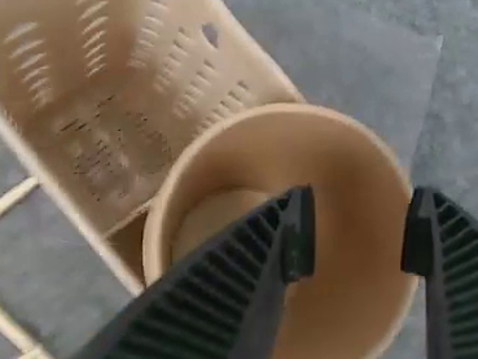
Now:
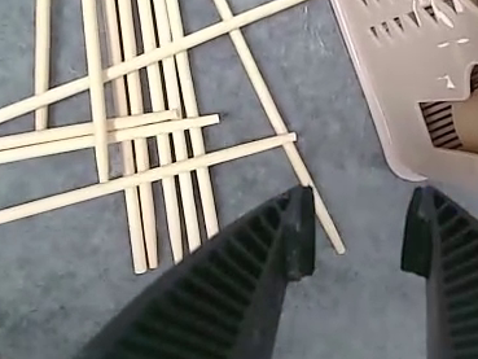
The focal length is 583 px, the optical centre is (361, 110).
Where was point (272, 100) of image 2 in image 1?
[10, 316]
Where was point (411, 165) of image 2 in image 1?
hidden
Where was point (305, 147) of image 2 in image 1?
[65, 348]
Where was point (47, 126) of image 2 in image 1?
out of view
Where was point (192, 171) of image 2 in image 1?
out of view
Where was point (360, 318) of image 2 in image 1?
out of view
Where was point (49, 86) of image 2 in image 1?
out of view
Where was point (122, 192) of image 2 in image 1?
out of view
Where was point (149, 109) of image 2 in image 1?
out of view
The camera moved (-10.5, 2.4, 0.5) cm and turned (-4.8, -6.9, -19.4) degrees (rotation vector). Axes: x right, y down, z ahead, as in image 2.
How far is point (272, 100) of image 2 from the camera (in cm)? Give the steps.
Match in image 1: (10, 316)
Lens distortion: small
Corrected for the turn = (10, 316) rotated by (4.8, 6.9, 19.4) degrees = (68, 146)
Shift in x = 68 - 272 = -204 px
Pixels from centre = 68 - 361 = -293 px
Depth = (focal length * move right - pixels from centre * move ahead) / shift = (583 * (-10.5) - (-293) * 0.5) / (-204) = (-6121.5 - (-146.5)) / (-204) = -5975 / (-204) = 29.3 cm
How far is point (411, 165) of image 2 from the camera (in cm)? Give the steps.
Match in image 1: hidden, so can't triangulate
Estimated depth ~ 30.4 cm
